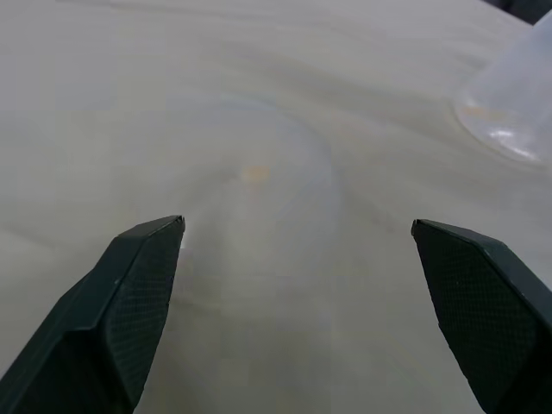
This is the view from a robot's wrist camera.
Question: How much depth separates point (x=506, y=284) from point (x=157, y=220)?
Answer: Around 30 mm, I think.

Question: camera distance: point (x=535, y=159) less than point (x=162, y=276)? Return a boolean.
Answer: false

Question: What is the true 3D distance from point (x=545, y=290) to point (x=535, y=159)?
Answer: Close to 208 mm.

Question: i need the depth for point (x=244, y=217)
Answer: 125 mm from the camera.

